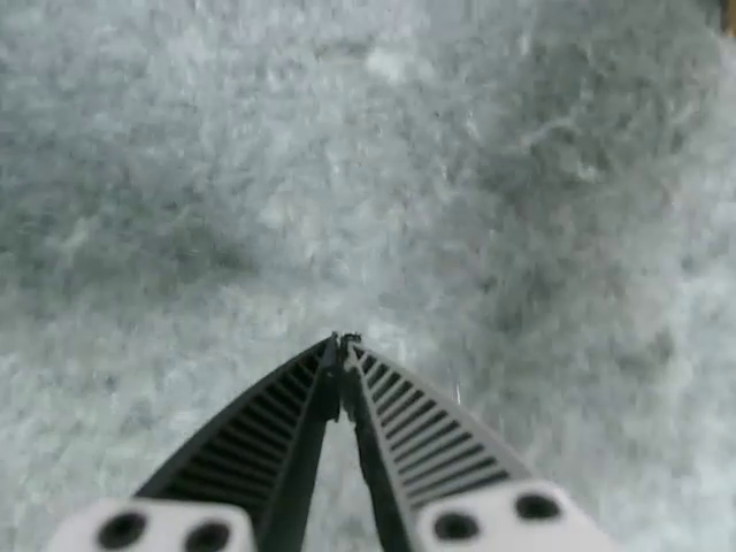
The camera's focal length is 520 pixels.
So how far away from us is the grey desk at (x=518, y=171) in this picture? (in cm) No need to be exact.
17
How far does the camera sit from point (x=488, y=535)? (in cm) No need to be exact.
7
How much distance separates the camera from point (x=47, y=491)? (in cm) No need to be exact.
15
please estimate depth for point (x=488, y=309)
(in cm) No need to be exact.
17
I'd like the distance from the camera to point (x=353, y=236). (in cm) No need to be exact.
16
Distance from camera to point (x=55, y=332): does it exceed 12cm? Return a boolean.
true
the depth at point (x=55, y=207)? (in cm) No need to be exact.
15
